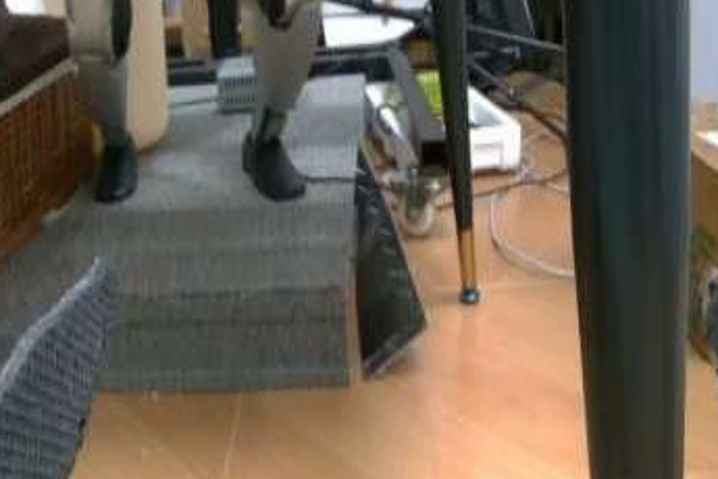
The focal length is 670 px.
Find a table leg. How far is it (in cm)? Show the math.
Position in the image: (621, 228)
Opposite edges: (575, 248), (687, 247)
Apparent size = sqrt((687 - 575)**2 + (248 - 247)**2) = 112 px
Physical size ~ 4.4 cm
Depth = focal length * physical size / apparent size = 670 * 4.4 / 112 = 26.3 cm
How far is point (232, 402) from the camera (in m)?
0.902
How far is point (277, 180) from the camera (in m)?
1.140
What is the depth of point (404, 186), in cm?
123.9
